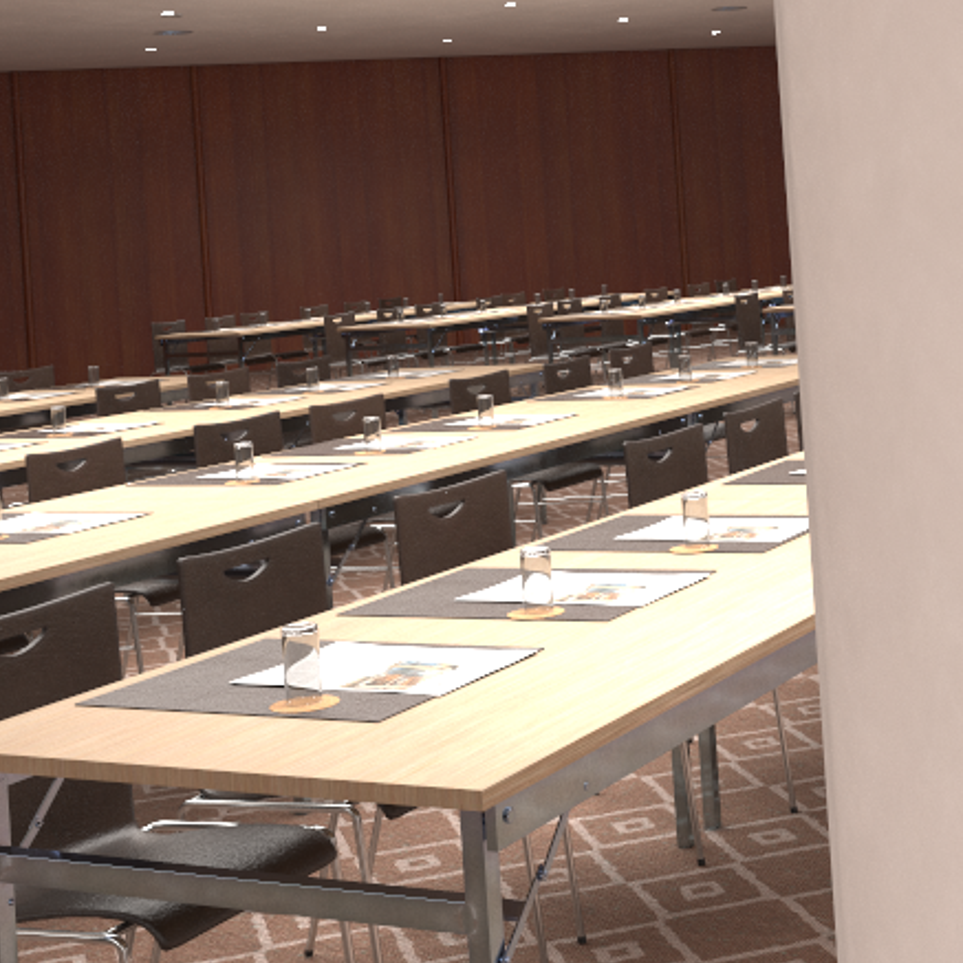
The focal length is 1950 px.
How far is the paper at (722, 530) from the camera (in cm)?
429.9
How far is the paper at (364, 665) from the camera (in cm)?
311.7
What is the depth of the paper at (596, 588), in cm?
370.0
